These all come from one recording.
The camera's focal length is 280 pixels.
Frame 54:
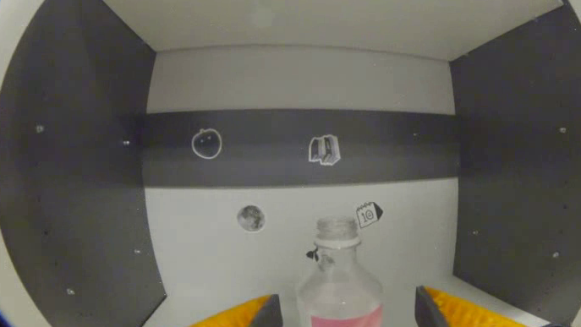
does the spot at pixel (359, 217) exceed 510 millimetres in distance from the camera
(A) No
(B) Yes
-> A
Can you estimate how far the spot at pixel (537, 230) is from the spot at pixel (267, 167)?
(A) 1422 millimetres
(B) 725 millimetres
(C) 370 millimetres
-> C
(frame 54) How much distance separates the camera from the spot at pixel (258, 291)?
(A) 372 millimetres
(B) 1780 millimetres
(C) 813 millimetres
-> A
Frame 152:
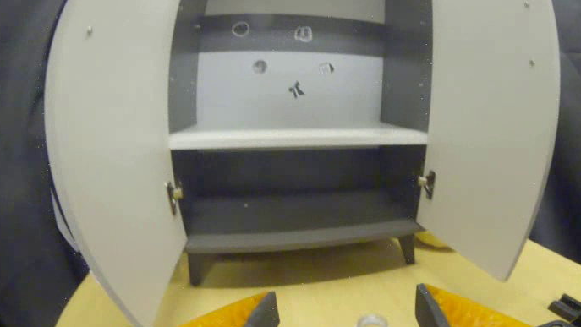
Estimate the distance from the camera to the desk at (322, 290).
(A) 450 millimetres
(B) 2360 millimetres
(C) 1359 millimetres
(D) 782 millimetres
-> A
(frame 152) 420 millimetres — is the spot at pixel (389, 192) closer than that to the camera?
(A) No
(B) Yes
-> A
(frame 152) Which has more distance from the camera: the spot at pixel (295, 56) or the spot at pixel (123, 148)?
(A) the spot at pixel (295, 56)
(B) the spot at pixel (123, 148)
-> A
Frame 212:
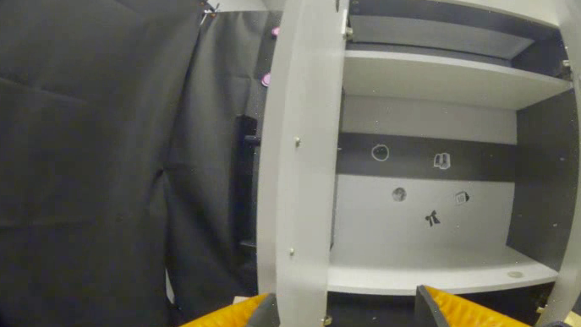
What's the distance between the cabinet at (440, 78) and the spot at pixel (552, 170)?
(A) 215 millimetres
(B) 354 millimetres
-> B
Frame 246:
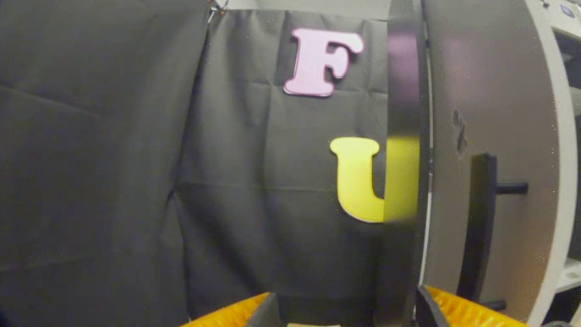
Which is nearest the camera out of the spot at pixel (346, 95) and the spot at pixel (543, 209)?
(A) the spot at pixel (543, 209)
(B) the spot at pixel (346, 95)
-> A
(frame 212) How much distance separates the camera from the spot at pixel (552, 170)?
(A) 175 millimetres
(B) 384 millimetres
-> B
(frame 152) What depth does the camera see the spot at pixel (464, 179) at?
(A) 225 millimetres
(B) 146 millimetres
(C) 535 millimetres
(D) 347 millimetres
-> D
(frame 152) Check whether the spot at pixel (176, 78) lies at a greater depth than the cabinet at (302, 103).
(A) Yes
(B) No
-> B
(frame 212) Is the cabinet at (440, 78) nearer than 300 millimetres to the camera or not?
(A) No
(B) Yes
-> A
